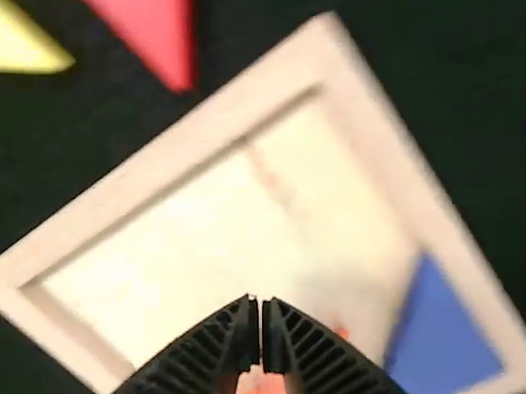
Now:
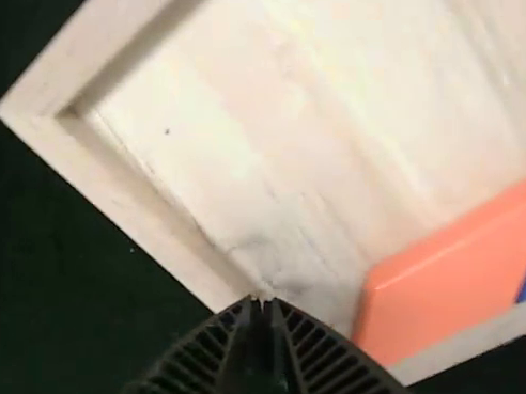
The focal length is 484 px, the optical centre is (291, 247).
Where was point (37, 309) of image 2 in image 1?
out of view
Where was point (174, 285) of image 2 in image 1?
out of view
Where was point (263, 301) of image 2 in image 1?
on the gripper
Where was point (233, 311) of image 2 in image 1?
on the gripper
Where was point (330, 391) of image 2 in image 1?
on the gripper
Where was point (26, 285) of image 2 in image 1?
out of view
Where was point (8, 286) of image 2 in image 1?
out of view
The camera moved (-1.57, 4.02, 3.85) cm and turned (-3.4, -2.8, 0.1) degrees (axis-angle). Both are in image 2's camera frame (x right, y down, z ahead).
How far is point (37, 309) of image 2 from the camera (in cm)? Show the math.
In image 1: out of view, so can't triangulate
Depth by eye ≈ 14.9 cm
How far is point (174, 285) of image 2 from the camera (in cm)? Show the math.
In image 1: out of view, so can't triangulate
Depth by eye ≈ 14.0 cm
